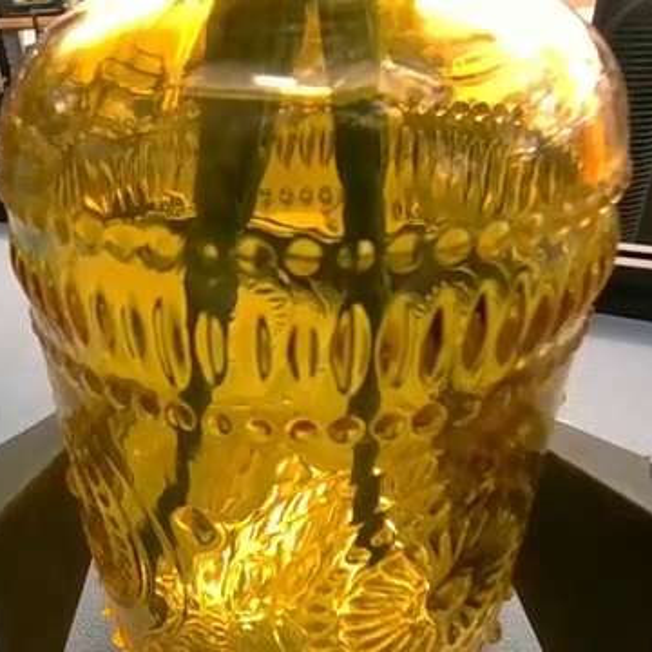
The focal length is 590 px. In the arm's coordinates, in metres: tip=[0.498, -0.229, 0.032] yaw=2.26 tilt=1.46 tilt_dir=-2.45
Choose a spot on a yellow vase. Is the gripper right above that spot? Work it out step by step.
Yellow vase: pixel (312, 174)
Going straight down, the gripper lands at: (309, 543)
Offset right in the image ≈ 0.000 m
Offset up in the image ≈ -0.034 m (as if seen from straight overhead; perspective puts the point's pixel above the landing spot)
Image right, in the arm's axes = (cos(yaw), sin(yaw)) = (cos(2.26), sin(2.26)) = (-0.636, 0.772)
Image up, in the arm's axes = (-sin(yaw), cos(yaw)) = (-0.772, -0.636)
Move = offset right × image right + offset up × image up = 0.000 × (-0.636, 0.772) + (-0.034) × (-0.772, -0.636) = (0.026, 0.022) m
Goal = tip + move = (0.498, -0.229) + (0.026, 0.022) = (0.524, -0.207) m
Length of the move = √(0.026² + 0.022²) = 0.034 m
Lined up (within 0.02 m)? 0.034 ≥ 0.02, so no
